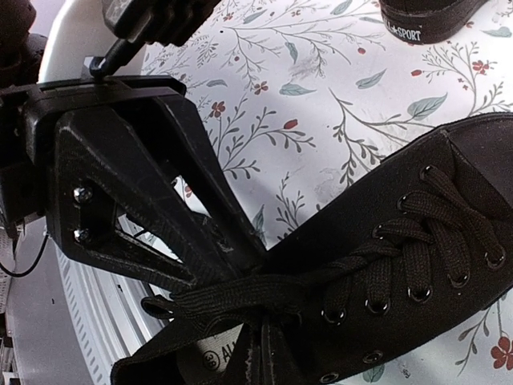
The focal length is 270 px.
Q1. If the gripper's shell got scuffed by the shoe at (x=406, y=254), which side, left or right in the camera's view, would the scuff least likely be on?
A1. left

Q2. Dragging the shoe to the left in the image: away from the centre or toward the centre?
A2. toward the centre

